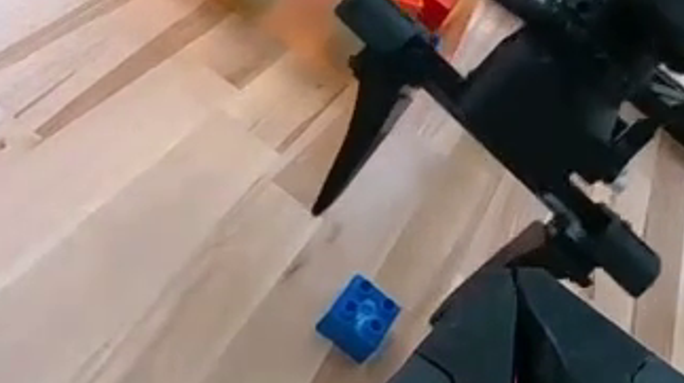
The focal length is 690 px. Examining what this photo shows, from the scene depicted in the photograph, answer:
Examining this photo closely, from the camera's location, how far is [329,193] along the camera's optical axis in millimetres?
331

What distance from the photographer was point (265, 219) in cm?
39.6

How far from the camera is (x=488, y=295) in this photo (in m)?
0.09

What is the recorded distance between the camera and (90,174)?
1.201ft

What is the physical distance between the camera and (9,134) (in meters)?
0.36

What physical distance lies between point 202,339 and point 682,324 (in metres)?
0.37

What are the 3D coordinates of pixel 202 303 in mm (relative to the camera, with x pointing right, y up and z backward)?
(-66, -55, -350)

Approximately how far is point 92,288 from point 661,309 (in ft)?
1.30

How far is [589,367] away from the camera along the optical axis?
0.07m

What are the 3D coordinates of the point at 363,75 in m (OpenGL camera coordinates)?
(0.010, 0.050, -0.297)

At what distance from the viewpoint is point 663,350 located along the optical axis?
1.551 feet

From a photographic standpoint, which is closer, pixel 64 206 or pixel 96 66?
pixel 64 206

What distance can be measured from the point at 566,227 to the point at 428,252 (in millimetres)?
155

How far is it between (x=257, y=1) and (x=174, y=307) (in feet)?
0.74

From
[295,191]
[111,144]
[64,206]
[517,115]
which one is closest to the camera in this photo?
[517,115]

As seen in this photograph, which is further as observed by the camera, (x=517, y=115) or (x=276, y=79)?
(x=276, y=79)

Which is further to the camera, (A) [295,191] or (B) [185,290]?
(A) [295,191]

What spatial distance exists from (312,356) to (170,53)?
205mm

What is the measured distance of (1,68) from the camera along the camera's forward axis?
1.250ft

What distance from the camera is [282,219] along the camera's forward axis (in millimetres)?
400

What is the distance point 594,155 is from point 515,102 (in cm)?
3.8

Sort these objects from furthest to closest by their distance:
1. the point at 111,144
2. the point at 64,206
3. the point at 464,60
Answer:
the point at 464,60 > the point at 111,144 > the point at 64,206

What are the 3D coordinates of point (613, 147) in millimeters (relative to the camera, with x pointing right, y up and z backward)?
(108, 18, -260)
